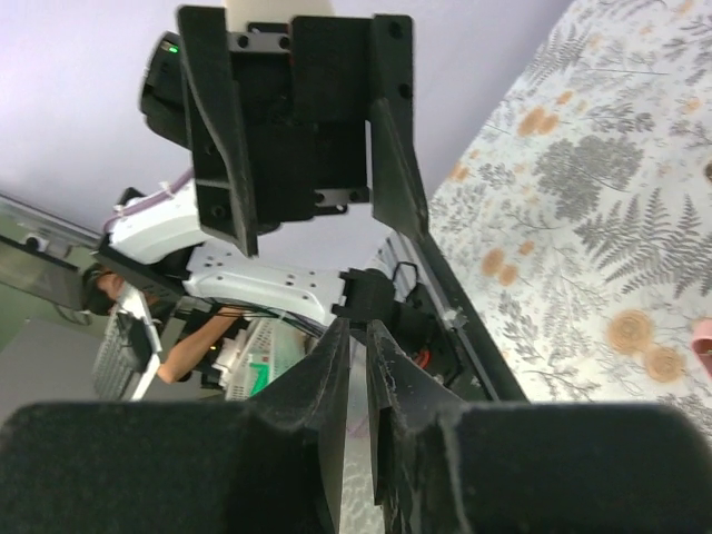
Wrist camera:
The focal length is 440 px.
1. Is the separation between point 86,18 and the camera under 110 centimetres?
yep
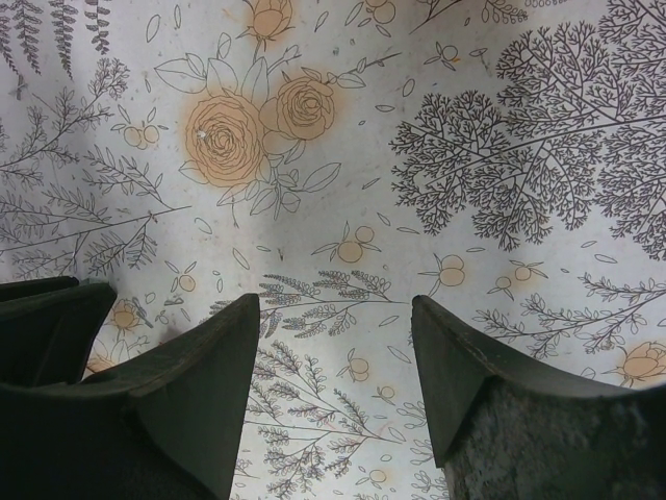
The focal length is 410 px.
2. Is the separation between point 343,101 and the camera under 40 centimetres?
yep
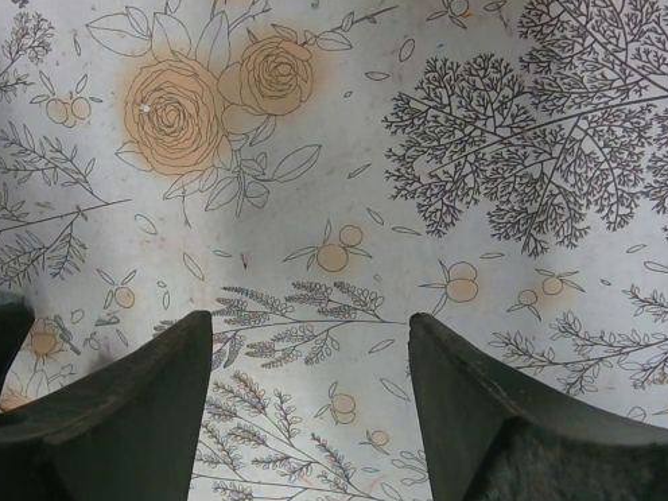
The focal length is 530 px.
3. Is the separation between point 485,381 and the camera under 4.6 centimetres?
nope
